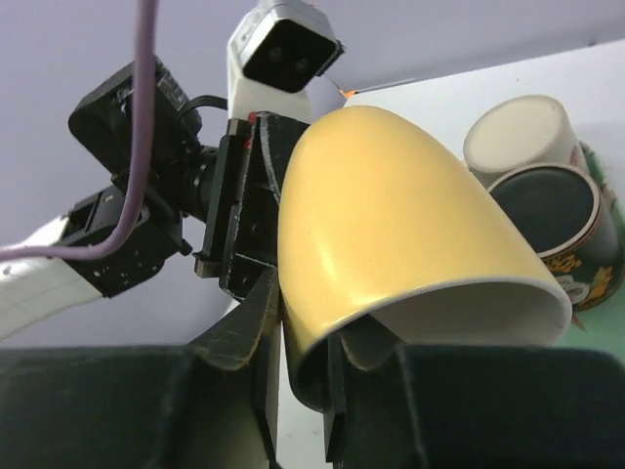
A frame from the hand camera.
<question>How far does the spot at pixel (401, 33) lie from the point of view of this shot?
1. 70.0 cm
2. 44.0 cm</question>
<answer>1. 70.0 cm</answer>
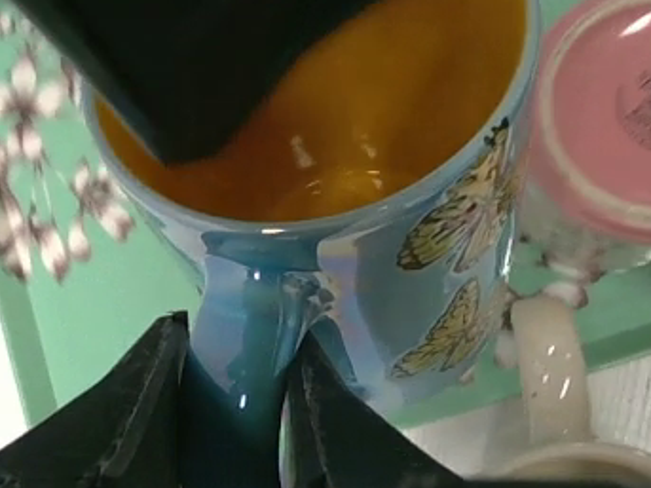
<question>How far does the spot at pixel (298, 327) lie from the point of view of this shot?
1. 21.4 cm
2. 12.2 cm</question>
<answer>2. 12.2 cm</answer>
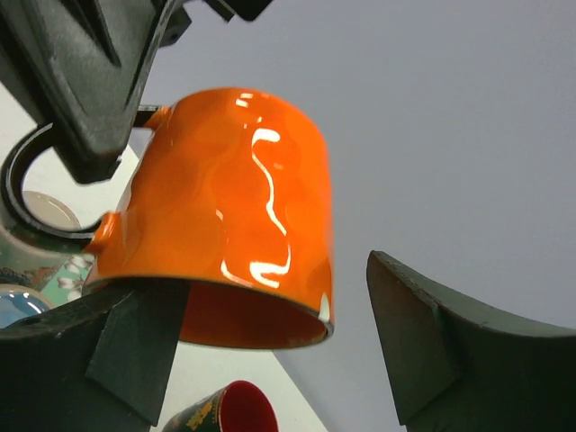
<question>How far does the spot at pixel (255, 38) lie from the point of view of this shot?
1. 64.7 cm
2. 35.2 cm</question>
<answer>1. 64.7 cm</answer>
